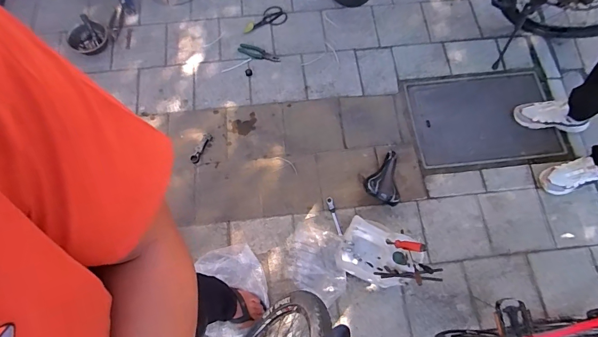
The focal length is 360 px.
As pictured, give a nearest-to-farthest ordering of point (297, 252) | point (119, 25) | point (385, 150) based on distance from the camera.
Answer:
point (297, 252) → point (385, 150) → point (119, 25)

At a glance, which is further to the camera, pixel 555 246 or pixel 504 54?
pixel 504 54

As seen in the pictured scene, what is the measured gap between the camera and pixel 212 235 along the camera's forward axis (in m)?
1.373

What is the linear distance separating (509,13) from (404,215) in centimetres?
98.1

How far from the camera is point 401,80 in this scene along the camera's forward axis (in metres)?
1.589

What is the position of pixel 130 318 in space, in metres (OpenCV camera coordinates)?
(-0.150, 0.133, 0.323)

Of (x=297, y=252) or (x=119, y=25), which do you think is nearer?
(x=297, y=252)

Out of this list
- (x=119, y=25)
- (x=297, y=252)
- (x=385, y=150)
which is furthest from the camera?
(x=119, y=25)

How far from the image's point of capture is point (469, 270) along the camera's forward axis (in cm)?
131.5

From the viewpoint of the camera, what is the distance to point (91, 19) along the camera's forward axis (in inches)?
64.79

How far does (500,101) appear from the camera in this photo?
1574 millimetres

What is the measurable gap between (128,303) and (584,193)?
1.665 meters

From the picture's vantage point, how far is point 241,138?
1.511 metres

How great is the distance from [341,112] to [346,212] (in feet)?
1.382

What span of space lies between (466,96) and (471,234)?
1.983 feet

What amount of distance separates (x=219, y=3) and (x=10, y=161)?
1.772 m

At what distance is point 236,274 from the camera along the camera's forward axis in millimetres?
1312

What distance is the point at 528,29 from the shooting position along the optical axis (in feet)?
5.460

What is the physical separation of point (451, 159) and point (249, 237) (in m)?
0.870

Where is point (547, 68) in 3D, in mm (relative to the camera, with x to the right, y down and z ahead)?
(1105, -445, 1615)

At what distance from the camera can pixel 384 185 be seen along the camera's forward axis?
1.350 m

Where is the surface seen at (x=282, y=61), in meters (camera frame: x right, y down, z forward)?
(-0.075, -0.481, 1.626)
